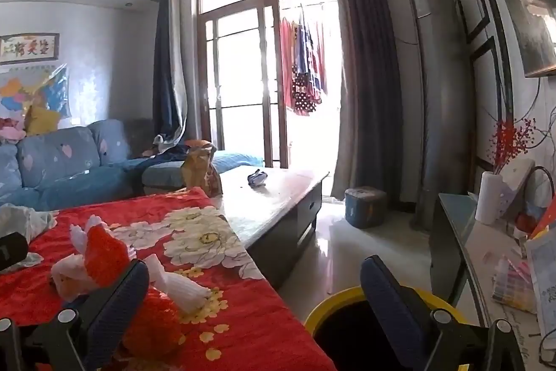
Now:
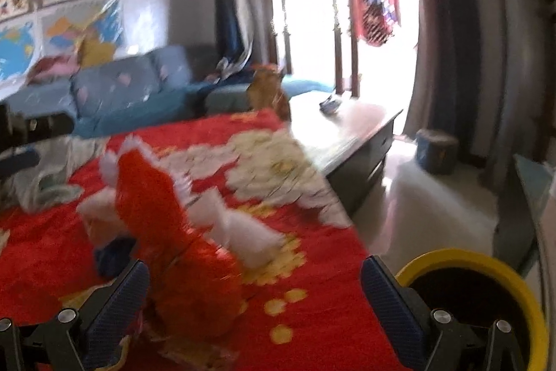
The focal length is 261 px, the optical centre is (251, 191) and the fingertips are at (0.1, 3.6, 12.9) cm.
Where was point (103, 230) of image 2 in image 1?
[72, 286]
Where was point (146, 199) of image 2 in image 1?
[109, 260]
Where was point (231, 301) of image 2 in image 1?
[173, 327]
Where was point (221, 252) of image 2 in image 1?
[163, 295]
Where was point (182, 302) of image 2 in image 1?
[139, 329]
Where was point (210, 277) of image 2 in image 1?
[157, 310]
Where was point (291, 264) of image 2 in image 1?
[217, 308]
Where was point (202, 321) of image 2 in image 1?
[154, 345]
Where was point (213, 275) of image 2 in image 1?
[160, 309]
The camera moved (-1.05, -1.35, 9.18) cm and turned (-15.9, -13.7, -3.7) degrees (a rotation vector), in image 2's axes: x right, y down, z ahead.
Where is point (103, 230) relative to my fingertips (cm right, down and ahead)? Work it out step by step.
Same point in image 1: (72, 286)
Lens distortion: too large to triangulate
Estimated depth ~ 23.6 cm
Right of the camera ~ -15.3 cm
Down from the camera ~ 4.0 cm
Offset = (right, down, depth) - fingertips = (-15.3, 4.0, 23.6) - (0.1, 3.6, 12.9) = (-15.4, 0.4, 10.7) cm
Between the fingers? no
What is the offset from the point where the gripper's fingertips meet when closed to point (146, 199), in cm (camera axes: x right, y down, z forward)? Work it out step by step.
Same point in image 1: (109, 260)
Lens distortion: too large to triangulate
Estimated depth ~ 18.6 cm
Right of the camera ~ -7.9 cm
Down from the camera ~ 0.5 cm
Offset = (right, down, depth) - fingertips = (-7.9, 0.5, 18.6) - (0.1, 3.6, 12.9) = (-8.0, -3.1, 5.7) cm
Between the fingers? no
